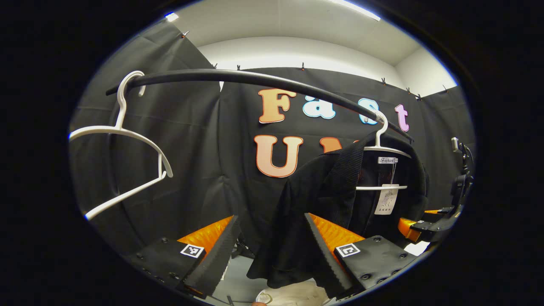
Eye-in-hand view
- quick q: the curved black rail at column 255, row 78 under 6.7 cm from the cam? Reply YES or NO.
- NO
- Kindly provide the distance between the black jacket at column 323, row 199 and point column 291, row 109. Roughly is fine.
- 90 cm
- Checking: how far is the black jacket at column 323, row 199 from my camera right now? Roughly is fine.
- 27 cm
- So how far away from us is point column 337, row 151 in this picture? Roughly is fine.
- 28 cm
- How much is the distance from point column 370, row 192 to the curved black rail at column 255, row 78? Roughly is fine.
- 34 cm
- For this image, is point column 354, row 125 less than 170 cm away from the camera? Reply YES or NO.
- YES
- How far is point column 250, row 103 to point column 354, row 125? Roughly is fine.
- 87 cm
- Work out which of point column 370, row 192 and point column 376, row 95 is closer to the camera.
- point column 370, row 192
